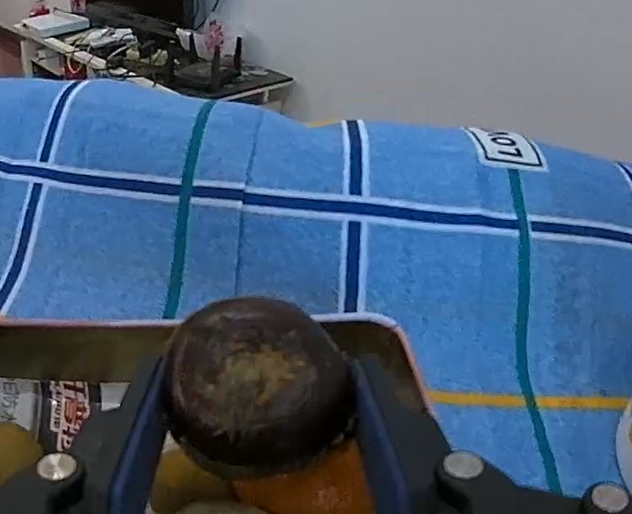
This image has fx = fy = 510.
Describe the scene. A gripper with dark jaws is in front of a container with several round items and a printed wrapper in it. Behind it is a blue cloth with white, navy, green and yellow stripes. In the background, a cluttered table with electronics and cables stands by a plain pale wall.
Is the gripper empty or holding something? Holding something
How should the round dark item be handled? Grip it gently but securely around its sides, so that it doesn't slip or bruise.
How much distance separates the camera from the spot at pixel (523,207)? Depth: 8.6 inches.
